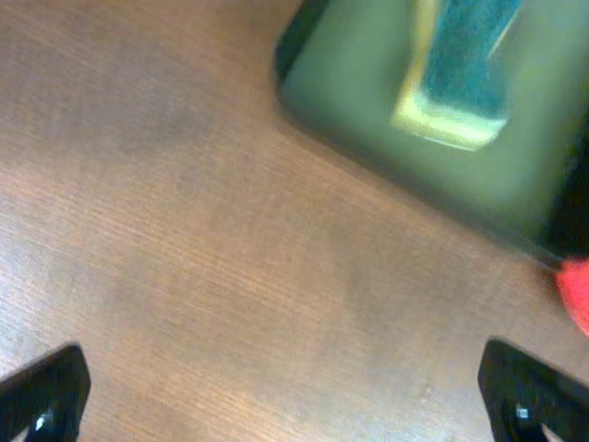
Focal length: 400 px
please estimate depth for the spot at (340,186)
Answer in a sentence. -> Its depth is about 223 mm.
How far off is the spot at (239,321) from whoever took this picture? Tell me briefly. -> 206 mm or so.
For this image, is the camera closer to the spot at (446,321) or not, when compared with the spot at (66,265)? Yes or no? -> No
Please report the distance between the lens and the spot at (206,52). Answer in a sentence. -> It's about 219 mm away.
Check whether the distance from the camera to the spot at (206,32) is below 300 mm. Yes or no? -> Yes
What's the distance from my viewpoint to the spot at (556,152)? Tell me briefly. -> About 246 mm from the camera.
